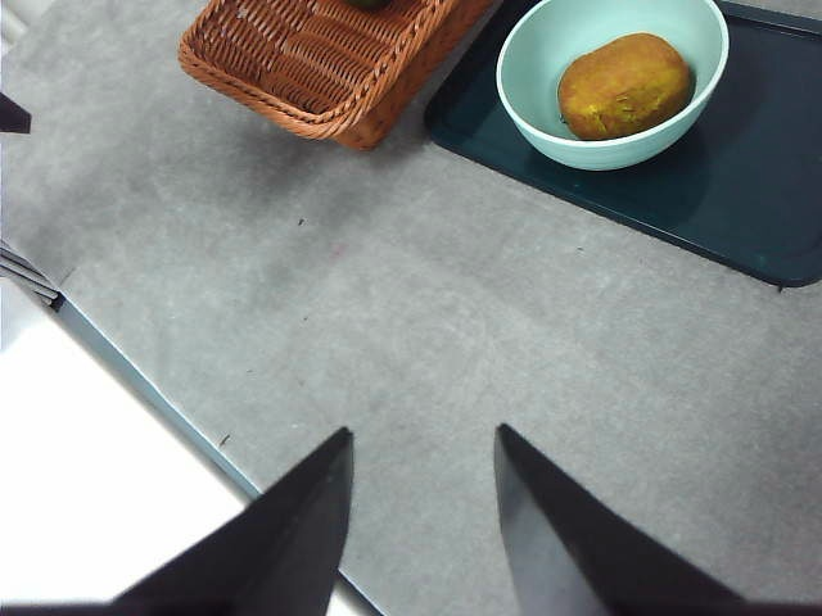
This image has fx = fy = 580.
**Question:** Give the horizontal offset in the image from the fingertips to the brownish-yellow fruit @ column 626, row 86. (Unit: centimeters) Use a full sentence.
**Answer:** The off-center distance of the brownish-yellow fruit @ column 626, row 86 from the gripper centerline is 11.0 centimeters right.

**Question:** In the robot's wrist image, does the tool tip move up or down to aim at the brownish-yellow fruit @ column 626, row 86? Use a full sentence.
**Answer:** To point straight at the brownish-yellow fruit @ column 626, row 86, the robot's hand shifts in its camera picture up.

